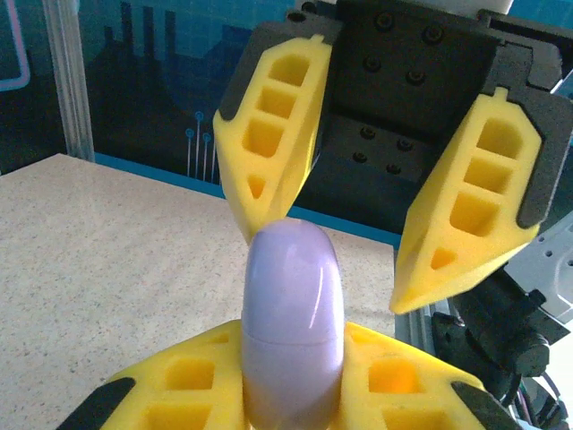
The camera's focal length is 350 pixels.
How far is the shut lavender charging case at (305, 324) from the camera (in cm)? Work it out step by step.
Actual span ≈ 1.9 cm
Edges: (241, 324), (344, 324)
Apparent span = 344 - 241 = 103 px
Distance from the camera = focal length × actual span / apparent span = 350 × 1.9 / 103 = 6.5 cm
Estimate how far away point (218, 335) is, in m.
0.08
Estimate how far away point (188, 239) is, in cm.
54.8
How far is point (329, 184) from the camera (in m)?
0.67
